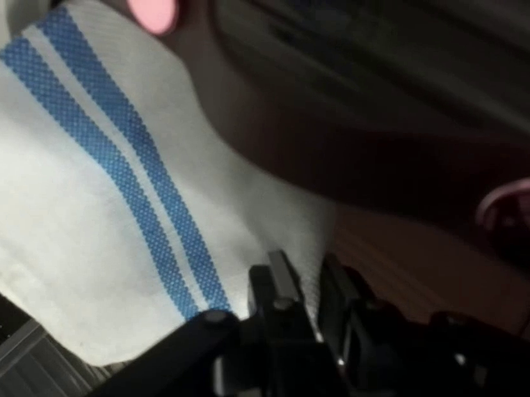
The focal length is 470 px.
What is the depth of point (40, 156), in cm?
17.0
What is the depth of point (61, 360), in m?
0.253
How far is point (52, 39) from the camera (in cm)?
15.7
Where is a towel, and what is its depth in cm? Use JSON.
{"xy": [73, 185], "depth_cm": 17.6}
